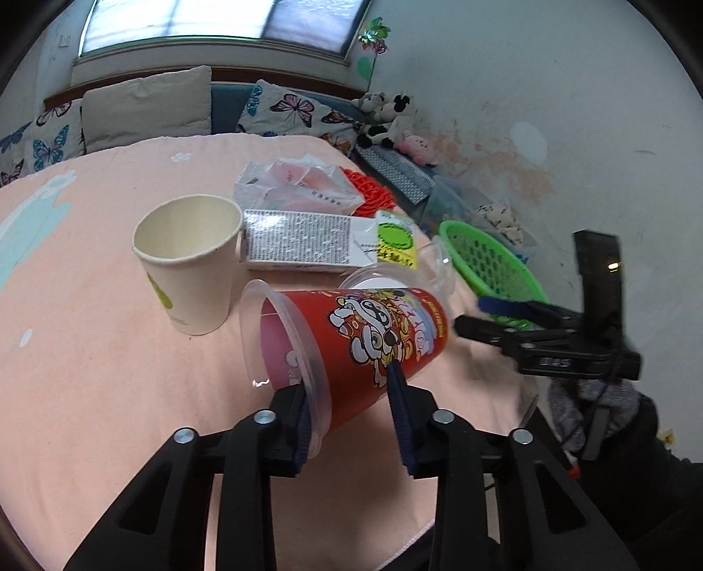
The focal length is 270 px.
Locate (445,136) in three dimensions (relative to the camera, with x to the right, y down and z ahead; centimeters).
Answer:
(47.4, -80.9, 111.6)

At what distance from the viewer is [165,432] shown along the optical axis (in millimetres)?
125

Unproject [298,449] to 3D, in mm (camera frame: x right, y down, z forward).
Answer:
(-15, 45, 71)

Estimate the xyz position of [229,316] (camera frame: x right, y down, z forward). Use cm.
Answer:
(-9.7, 1.4, 20.0)

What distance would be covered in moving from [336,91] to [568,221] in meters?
1.467

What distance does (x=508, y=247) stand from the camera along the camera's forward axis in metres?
0.733

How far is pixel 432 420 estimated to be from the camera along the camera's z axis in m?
0.075

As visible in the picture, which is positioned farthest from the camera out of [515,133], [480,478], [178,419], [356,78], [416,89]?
[356,78]

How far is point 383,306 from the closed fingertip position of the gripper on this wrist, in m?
0.036

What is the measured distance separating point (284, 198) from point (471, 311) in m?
0.248

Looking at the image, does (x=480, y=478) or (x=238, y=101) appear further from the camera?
(x=238, y=101)

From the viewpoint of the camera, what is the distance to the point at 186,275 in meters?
0.128

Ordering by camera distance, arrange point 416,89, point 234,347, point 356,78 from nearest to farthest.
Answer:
point 234,347 → point 416,89 → point 356,78

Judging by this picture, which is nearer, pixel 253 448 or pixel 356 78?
pixel 253 448

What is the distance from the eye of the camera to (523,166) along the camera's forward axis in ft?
2.789

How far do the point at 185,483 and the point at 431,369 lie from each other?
0.219 metres

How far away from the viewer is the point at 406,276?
0.722 ft

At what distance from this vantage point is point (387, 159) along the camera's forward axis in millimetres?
1193

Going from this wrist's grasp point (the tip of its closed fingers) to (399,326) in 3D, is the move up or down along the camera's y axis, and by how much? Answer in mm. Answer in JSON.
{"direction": "up", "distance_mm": 21}

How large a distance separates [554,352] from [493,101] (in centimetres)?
126.8

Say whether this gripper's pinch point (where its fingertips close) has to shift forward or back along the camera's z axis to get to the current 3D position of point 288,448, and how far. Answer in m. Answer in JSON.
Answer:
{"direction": "back", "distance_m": 0.062}

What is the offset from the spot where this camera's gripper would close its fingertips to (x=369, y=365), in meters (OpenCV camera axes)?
(0.008, -0.006, -0.017)

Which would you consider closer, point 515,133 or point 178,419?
point 178,419

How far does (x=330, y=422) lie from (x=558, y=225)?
111.8cm

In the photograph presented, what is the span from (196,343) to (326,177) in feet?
0.642

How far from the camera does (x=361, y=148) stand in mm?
1268

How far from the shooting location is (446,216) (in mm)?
924
